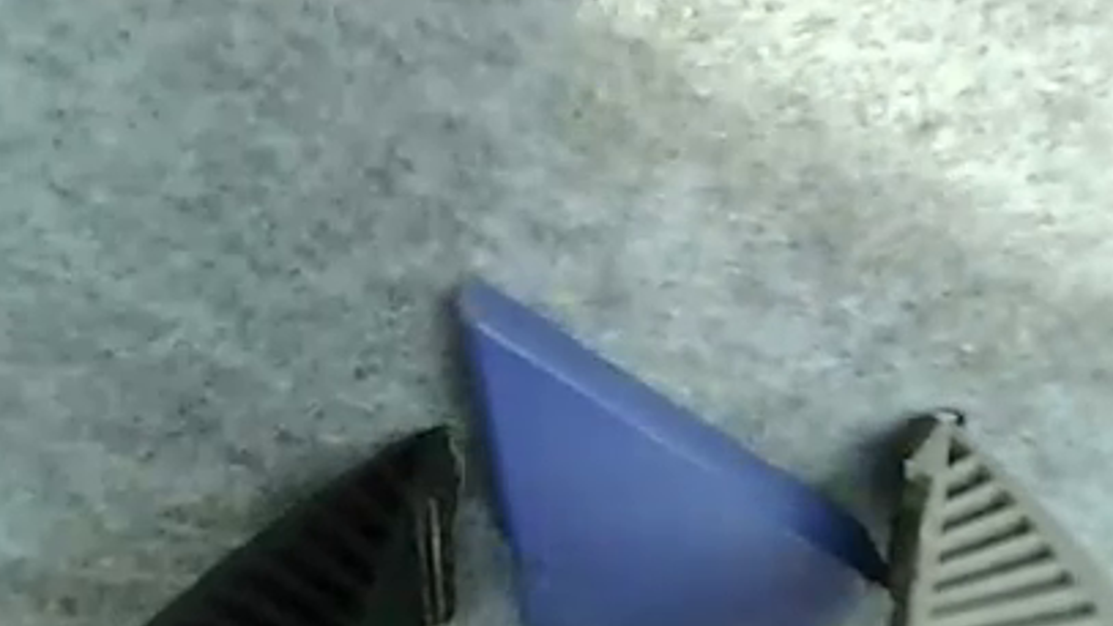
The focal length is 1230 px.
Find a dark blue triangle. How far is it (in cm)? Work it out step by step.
Location: (657, 572)
Edges: (512, 575), (831, 498)
Size in the image = √((831 - 512)² + (575 - 498)²) = 328 px
Physical size ≈ 3.1 cm
Depth = focal length · physical size / size in the image = 1230 · 3.1 / 328 = 11.6 cm
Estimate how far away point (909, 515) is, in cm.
10.8
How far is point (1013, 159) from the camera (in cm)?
10.6
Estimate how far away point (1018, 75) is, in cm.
10.3
